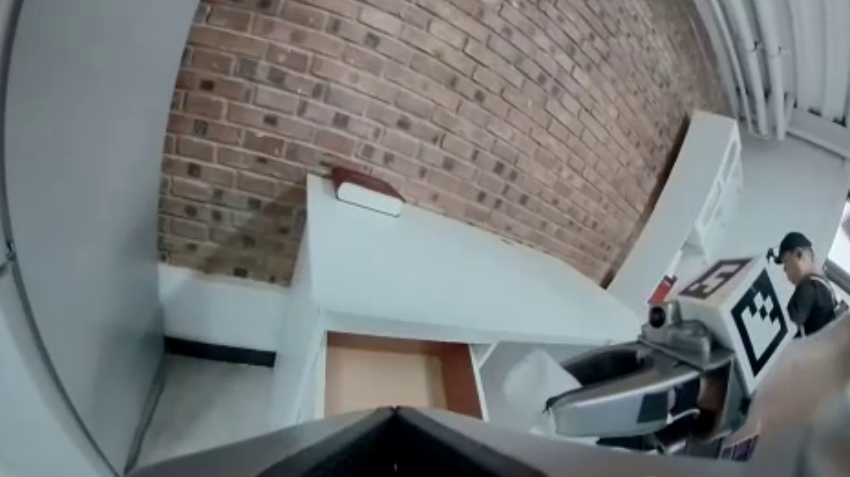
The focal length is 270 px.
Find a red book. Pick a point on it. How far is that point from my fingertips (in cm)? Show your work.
Where the fingertips would meet: at (412, 401), depth ≈ 11.0 cm
Red book: at (362, 190), depth ≈ 59.5 cm
Ahead = object depth - fingertip depth = 59.5 - 11.0 = 48.5 cm
Right of the fingertips ≈ -7.7 cm
Down from the fingertips ≈ -24.0 cm
Distance = √(ahead² + right² + down²) = √(48.5² + (-7.7)² + (-24.0)²) = 54.7 cm
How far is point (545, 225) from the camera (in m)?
1.115
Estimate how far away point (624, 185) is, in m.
1.154
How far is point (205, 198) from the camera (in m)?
0.685
